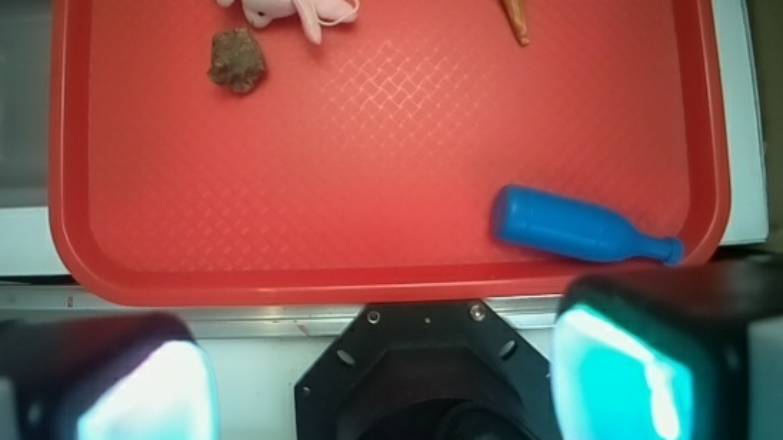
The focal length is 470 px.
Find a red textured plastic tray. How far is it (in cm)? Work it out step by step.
Position in the image: (383, 186)
Opposite edges: (52, 67), (717, 67)
Size in the image = 717 - 52 = 665 px
Real size ≈ 41.4 cm
Distance = focal length * real size / size in the image = 470 * 41.4 / 665 = 29.3 cm
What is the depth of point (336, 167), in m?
0.29
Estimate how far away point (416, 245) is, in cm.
28.9
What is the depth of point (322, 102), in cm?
29.5
